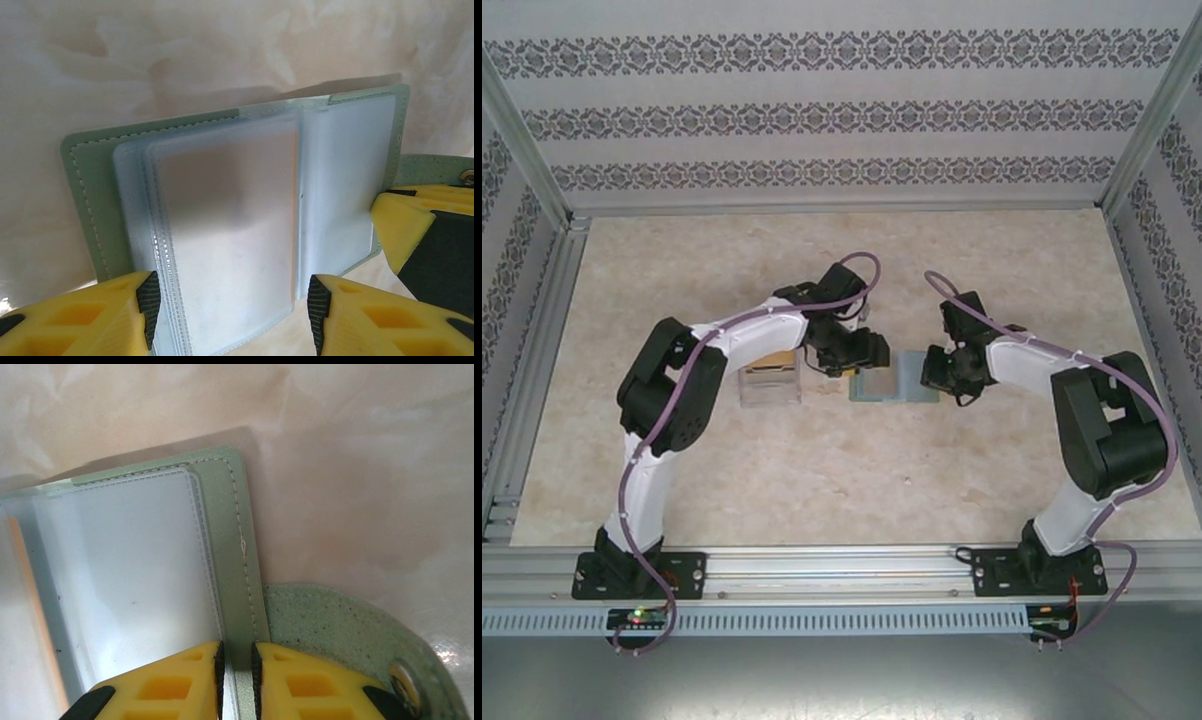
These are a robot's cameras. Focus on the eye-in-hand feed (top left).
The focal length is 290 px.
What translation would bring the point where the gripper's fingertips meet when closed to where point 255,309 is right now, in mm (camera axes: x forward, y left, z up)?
(38, -10, -24)

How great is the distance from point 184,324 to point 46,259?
0.06 metres

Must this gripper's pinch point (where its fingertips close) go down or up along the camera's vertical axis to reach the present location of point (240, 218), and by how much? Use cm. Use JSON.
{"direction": "up", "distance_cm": 2.0}

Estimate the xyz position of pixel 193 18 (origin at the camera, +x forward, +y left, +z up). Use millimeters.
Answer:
(89, 12, 50)

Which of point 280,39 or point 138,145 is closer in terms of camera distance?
point 138,145

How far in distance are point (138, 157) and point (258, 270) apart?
7.1 centimetres

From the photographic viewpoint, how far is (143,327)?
0.261 ft

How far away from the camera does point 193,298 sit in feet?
0.36

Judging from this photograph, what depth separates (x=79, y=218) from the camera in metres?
0.09

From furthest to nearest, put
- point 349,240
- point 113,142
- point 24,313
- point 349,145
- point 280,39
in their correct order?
point 349,240
point 349,145
point 280,39
point 113,142
point 24,313

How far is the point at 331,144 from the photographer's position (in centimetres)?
12.9

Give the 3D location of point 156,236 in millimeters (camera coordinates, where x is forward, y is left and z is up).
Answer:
(97, 25, -19)

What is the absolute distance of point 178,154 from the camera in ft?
0.30

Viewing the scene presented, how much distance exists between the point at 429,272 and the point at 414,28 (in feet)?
0.39

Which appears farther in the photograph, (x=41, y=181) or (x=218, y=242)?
(x=218, y=242)

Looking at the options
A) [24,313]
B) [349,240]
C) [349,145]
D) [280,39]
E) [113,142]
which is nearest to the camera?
[24,313]

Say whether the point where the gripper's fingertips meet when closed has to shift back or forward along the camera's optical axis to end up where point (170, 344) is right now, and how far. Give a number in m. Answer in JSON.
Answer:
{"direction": "forward", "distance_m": 0.019}

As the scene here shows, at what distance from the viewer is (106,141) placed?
8.6 cm

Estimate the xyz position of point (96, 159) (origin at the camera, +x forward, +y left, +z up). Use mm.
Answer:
(86, 40, 6)

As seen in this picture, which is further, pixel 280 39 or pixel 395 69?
pixel 395 69

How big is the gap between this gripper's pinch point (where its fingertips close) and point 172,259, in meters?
0.02

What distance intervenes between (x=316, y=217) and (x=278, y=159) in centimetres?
4.0

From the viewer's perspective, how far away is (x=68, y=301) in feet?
0.23

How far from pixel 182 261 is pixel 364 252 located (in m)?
0.12

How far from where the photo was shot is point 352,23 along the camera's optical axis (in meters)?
0.12

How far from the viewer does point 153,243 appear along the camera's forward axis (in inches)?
3.82

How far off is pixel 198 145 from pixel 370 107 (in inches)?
3.58
